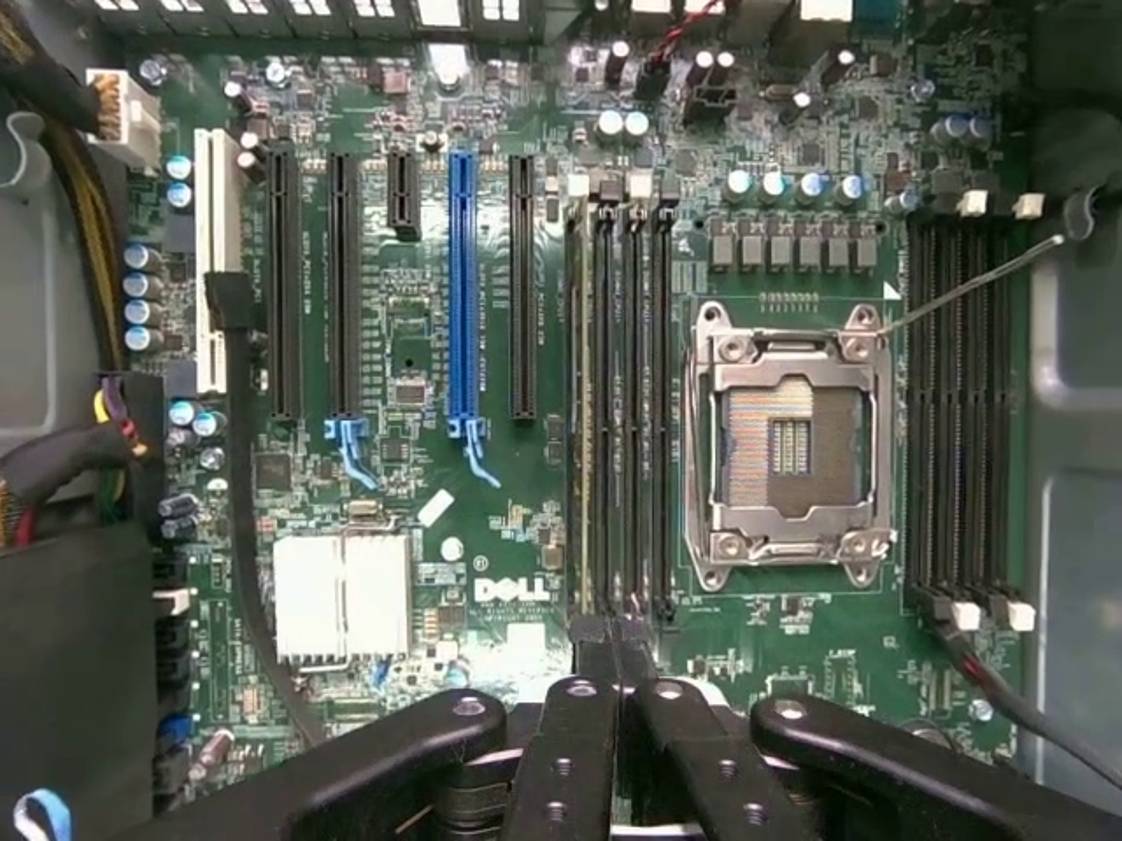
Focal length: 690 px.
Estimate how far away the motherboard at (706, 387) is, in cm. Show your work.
Actual size ≈ 30.4 cm
Edges: (169, 408), (1024, 376)
Size in pixels = √((1024 - 169)² + (408 - 376)²) = 856 px
Depth = focal length · actual size / size in pixels = 690 · 30.4 / 856 = 24.5 cm
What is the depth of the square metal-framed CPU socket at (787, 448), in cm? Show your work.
Actual size ≈ 8.3 cm
Edges: (785, 330), (790, 565)
Size in pixels = √((790 - 785)² + (565 - 330)²) = 235 px
Depth = focal length · actual size / size in pixels = 690 · 8.3 / 235 = 24.4 cm
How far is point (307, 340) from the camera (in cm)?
23.8
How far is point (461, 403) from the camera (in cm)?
23.3
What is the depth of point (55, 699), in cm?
17.0
